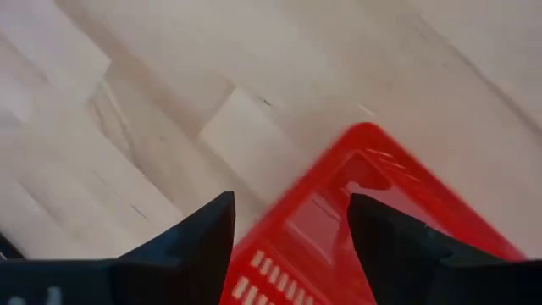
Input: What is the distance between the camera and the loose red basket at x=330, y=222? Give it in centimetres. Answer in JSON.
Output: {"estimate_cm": 16.4}
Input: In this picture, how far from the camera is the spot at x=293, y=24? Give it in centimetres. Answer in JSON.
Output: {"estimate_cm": 15.1}
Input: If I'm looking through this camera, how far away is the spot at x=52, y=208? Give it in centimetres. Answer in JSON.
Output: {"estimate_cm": 21.6}
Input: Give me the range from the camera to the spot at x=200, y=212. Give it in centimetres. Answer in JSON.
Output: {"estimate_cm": 8.5}
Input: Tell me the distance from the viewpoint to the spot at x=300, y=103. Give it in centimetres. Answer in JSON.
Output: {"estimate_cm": 15.7}
